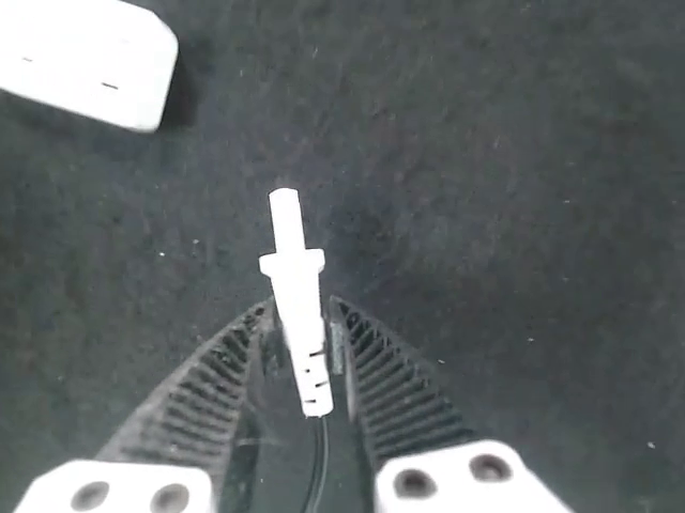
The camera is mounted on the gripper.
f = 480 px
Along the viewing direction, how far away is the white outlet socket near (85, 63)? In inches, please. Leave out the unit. 4.9
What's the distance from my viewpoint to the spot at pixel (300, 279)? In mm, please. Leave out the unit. 117
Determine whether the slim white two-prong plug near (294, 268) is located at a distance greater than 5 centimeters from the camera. yes
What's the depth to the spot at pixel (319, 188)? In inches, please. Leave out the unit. 6.0
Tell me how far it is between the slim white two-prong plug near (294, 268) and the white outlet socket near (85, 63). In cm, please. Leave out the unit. 7.6
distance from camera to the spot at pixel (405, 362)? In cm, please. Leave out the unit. 10.2
